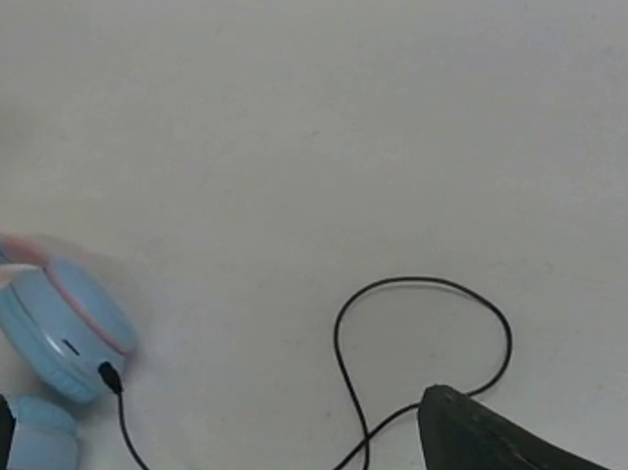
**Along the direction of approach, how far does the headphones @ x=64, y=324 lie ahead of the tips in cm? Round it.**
About 16cm

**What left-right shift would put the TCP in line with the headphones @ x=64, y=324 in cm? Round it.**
Left: 9cm

